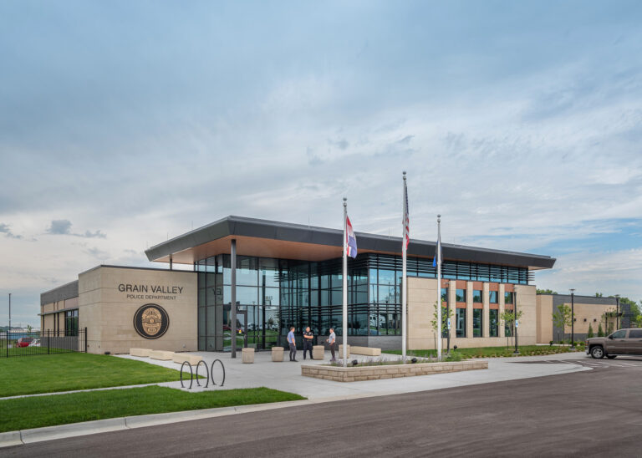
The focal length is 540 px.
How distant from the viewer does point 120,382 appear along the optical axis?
1761 centimetres

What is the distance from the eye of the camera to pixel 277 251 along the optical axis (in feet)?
116

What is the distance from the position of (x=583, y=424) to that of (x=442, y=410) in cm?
304

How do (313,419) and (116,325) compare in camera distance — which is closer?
(313,419)

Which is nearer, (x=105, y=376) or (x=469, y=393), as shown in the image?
(x=469, y=393)

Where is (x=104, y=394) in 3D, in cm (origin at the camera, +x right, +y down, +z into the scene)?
(-584, 447, 1460)

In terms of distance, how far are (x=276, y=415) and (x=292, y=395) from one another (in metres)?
2.60

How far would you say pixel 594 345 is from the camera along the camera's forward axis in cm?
3092

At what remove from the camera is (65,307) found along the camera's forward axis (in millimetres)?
45188

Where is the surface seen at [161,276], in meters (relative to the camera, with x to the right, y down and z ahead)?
(-10.44, 3.10, 35.56)

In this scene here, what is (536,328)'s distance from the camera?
48.4m

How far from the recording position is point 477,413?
12547 mm

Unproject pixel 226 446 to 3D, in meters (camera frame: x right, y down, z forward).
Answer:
(-1.63, 3.75, 9.34)

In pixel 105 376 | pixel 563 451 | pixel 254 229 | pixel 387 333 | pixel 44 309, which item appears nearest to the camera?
pixel 563 451

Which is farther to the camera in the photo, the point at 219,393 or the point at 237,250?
the point at 237,250

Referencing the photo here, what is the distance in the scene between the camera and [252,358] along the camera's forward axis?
25.8m

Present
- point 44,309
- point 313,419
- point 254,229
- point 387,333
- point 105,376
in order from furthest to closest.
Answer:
1. point 44,309
2. point 387,333
3. point 254,229
4. point 105,376
5. point 313,419

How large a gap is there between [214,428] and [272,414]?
1885 mm

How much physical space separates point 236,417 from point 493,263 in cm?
3466

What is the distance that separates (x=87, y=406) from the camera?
12766 millimetres

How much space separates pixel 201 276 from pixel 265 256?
4.61m

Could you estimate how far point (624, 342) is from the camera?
2964 cm

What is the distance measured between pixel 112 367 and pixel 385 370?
40.3ft
